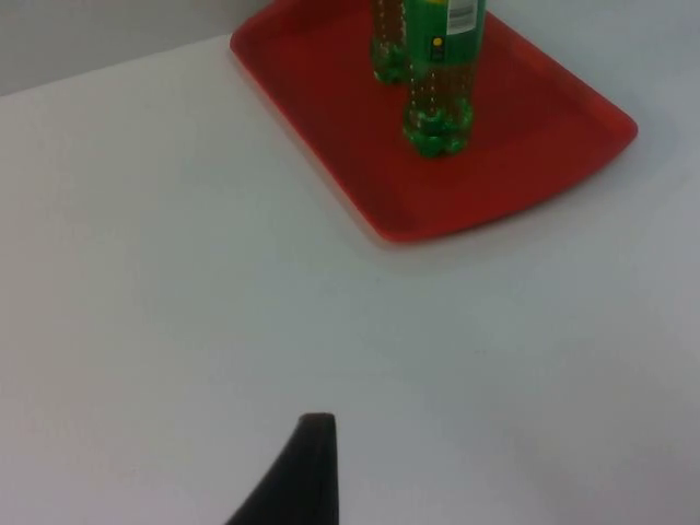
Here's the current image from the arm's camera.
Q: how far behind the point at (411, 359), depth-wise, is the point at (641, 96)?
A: 6.7 in.
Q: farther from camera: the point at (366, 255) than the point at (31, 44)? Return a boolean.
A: False
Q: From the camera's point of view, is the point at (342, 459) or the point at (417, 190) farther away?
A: The point at (417, 190).
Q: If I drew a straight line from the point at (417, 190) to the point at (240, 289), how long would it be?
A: 6.7 in.
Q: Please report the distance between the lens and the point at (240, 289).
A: 19.9 in.
